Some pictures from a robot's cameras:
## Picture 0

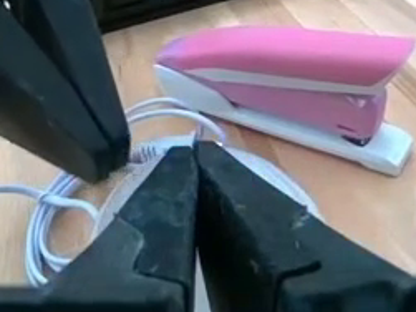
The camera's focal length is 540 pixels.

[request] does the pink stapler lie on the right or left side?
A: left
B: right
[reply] B: right
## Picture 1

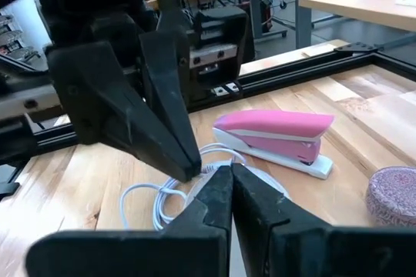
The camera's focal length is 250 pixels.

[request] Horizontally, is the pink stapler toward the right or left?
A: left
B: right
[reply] B: right
